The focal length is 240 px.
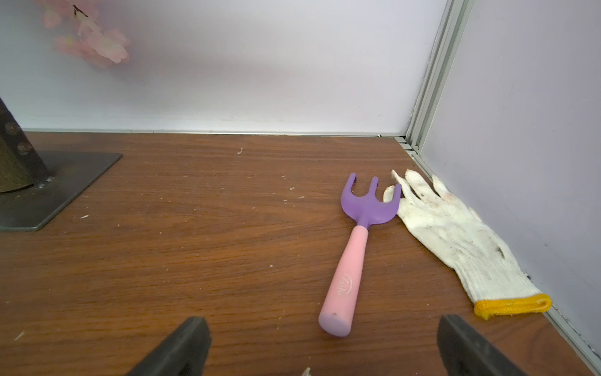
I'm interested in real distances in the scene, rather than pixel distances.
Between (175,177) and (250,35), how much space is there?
0.833ft

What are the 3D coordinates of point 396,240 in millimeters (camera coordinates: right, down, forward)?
(115, 57, 272)

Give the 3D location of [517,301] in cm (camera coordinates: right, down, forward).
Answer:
(20.0, 9.8, 20.4)

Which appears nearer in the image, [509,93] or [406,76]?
[509,93]

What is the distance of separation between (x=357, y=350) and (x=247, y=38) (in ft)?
1.46

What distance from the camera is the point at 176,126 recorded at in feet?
1.55

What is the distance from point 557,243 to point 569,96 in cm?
16.1

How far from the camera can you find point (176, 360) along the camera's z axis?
0.08 metres

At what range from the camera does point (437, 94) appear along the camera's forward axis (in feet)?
1.54

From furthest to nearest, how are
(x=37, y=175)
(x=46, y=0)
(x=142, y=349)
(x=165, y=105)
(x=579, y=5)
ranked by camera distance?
(x=165, y=105)
(x=46, y=0)
(x=37, y=175)
(x=579, y=5)
(x=142, y=349)

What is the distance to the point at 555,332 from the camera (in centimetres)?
19.6

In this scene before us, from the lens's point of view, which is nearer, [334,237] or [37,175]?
[334,237]

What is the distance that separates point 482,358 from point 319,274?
0.18 metres

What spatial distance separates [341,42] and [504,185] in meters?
0.35

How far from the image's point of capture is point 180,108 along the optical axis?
0.46 metres

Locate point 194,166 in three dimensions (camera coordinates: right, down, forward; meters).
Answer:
(-0.163, -0.032, 0.379)

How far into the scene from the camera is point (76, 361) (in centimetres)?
17.5

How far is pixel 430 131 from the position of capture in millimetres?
496

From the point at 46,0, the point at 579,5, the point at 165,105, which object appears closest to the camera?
the point at 579,5

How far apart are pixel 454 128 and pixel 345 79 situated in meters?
0.22

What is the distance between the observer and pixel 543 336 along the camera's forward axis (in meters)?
0.19

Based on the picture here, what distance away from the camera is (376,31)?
428 millimetres
